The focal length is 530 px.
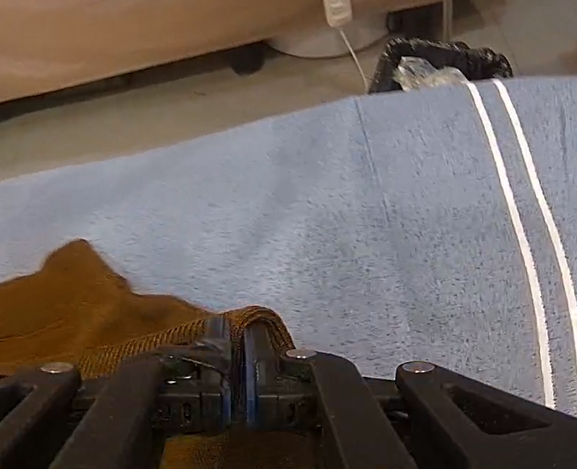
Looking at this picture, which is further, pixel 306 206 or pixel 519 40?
pixel 519 40

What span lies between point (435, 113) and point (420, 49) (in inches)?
21.60

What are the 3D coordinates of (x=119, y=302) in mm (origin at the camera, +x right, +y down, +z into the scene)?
(-61, 26, 189)

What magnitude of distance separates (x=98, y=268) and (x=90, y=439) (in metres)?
0.17

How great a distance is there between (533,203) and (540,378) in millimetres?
73

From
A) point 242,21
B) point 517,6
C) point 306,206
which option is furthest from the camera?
point 517,6

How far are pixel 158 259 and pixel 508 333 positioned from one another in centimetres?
15.3

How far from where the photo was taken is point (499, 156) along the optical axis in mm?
226

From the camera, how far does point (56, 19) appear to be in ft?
2.88

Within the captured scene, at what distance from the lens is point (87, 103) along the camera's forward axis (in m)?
1.22

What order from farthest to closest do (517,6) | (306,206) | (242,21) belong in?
(517,6) > (242,21) > (306,206)

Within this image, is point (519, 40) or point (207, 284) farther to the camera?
point (519, 40)

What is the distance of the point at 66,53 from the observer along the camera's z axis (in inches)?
37.66

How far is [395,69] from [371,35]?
0.33m

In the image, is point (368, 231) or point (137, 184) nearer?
point (368, 231)

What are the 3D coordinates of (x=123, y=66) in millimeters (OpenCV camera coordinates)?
(-330, -338, 1009)

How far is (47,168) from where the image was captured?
3.798 feet

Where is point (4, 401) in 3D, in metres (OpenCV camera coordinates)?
(-0.043, 0.027, 0.072)

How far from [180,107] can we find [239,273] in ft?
3.26

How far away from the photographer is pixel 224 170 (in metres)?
0.26

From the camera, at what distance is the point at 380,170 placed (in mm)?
239

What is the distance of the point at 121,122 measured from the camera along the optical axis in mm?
1166

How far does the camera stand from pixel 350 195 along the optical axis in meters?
0.24
